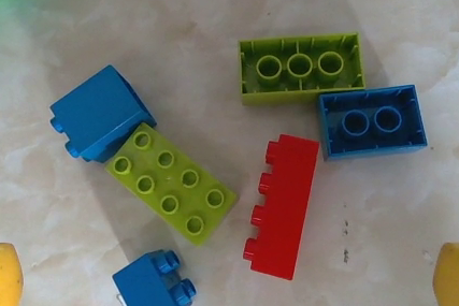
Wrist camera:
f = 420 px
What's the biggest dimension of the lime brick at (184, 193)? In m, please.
around 0.063 metres
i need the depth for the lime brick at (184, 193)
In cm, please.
I'd estimate 21.1 centimetres.
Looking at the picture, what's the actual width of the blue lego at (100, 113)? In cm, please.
It's about 4.0 centimetres across.
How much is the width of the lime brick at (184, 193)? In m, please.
Best guess: 0.030 metres.
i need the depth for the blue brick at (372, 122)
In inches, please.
That's 8.3 inches.
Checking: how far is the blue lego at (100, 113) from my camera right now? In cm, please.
The depth is 21.3 centimetres.
